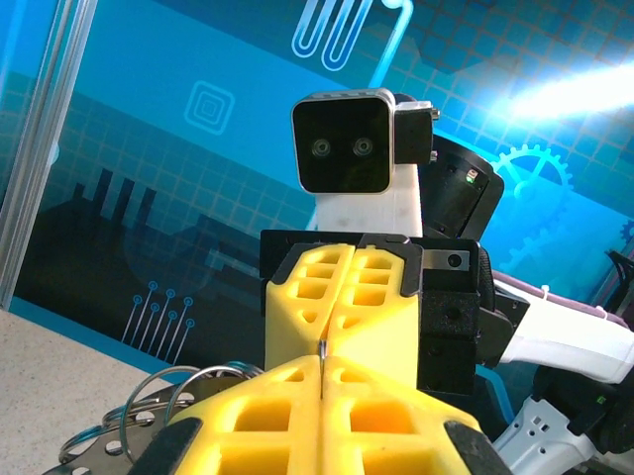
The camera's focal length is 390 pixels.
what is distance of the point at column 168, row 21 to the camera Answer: ~636 millimeters
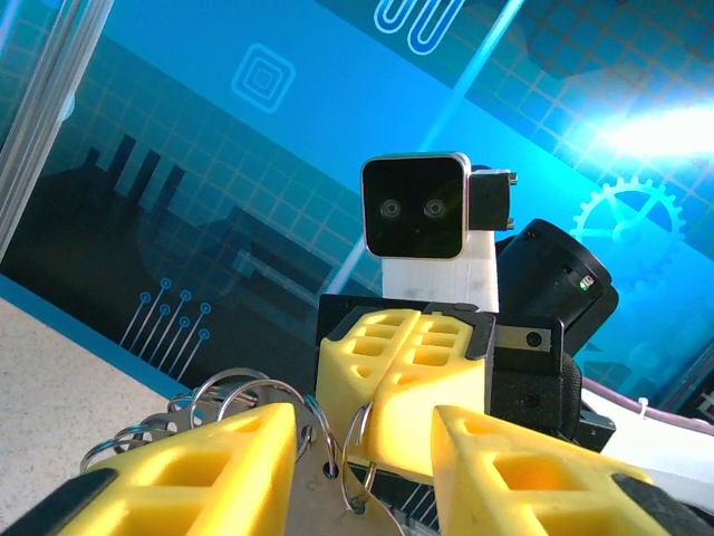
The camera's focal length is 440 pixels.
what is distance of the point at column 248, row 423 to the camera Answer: ~81 millimeters
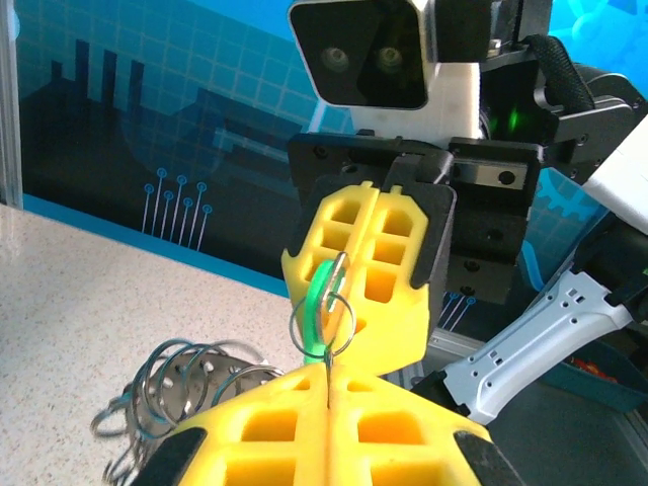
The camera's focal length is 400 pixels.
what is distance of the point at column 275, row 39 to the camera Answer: ~574 millimeters
